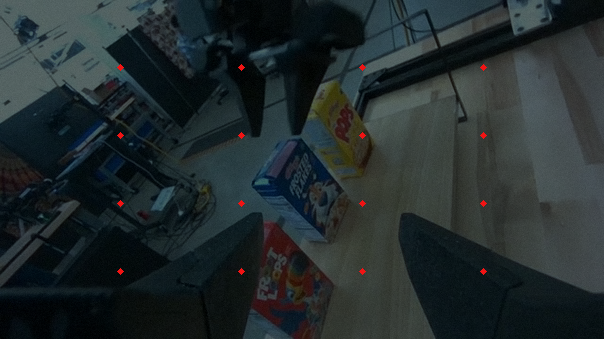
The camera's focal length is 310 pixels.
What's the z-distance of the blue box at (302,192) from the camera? 14.0 inches.
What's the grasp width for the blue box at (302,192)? 3.2 inches.
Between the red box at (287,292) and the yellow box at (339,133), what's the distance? 8.6 inches.
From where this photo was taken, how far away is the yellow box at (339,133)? 16.2 inches.
